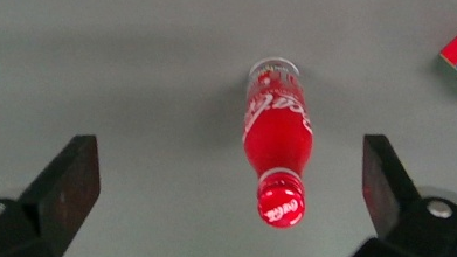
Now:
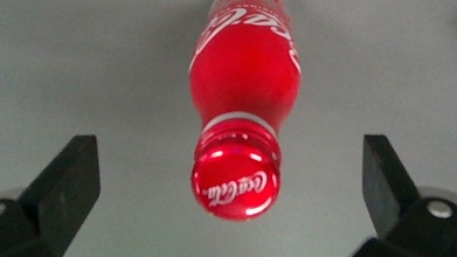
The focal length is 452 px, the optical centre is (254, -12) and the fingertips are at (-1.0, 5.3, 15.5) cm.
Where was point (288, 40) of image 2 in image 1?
[301, 113]
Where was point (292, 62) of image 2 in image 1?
[306, 128]
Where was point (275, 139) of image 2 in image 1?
[299, 180]
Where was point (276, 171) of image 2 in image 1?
[302, 198]
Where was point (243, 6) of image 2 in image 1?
[270, 92]
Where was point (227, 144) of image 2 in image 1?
[274, 187]
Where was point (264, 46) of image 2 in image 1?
[287, 121]
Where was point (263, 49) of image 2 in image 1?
[286, 124]
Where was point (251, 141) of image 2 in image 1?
[286, 184]
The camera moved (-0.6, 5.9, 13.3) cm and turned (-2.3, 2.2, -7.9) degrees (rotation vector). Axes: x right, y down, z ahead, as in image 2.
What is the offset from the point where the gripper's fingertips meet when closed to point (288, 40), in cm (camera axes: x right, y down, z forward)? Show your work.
In image 1: (301, 113)
Lens distortion: small
With the camera's turn undone = (301, 113) rotated by (2.3, -2.2, 7.9) degrees = (267, 97)
Shift in y = 97 - 40 = 57 px
Pixels from centre = 97 - (-12) = 109 px
Depth = (focal length * move down - pixels from centre * move ahead) / shift = (452 * 5.9 - 109 * 13.3) / 57 = (2666.8 - 1449.7) / 57 = 1217.1 / 57 = 21.4 cm
Right of the camera = (x - centre x) * depth / focal length = (288 - 254) * 21.4 / 452 = 1.6 cm
Down from the camera = (y - centre y) * depth / focal length = (40 - (-12)) * 21.4 / 452 = 2.5 cm
From the fingertips = (right, down, depth) - fingertips = (1.6, 2.5, 21.4) - (-1.0, 5.3, 15.5) = (2.6, -2.8, 5.9) cm
Would closing now pinch that exact spot? no
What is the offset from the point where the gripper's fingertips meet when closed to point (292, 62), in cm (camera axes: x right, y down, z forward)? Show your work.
In image 1: (306, 128)
Lens distortion: small
With the camera's turn undone = (306, 128) rotated by (2.3, -2.2, 7.9) degrees = (270, 113)
Shift in y = 113 - 62 = 51 px
Pixels from centre = 113 - (-12) = 125 px
Depth = (focal length * move down - pixels from centre * move ahead) / shift = (452 * 5.9 - 125 * 13.3) / 51 = (2666.8 - 1662.5) / 51 = 1004.3 / 51 = 19.7 cm
Right of the camera = (x - centre x) * depth / focal length = (292 - 254) * 19.7 / 452 = 1.7 cm
Down from the camera = (y - centre y) * depth / focal length = (62 - (-12)) * 19.7 / 452 = 3.2 cm
From the fingertips = (right, down, depth) - fingertips = (1.7, 3.2, 19.7) - (-1.0, 5.3, 15.5) = (2.7, -2.1, 4.2) cm
Would closing now pinch that exact spot? no
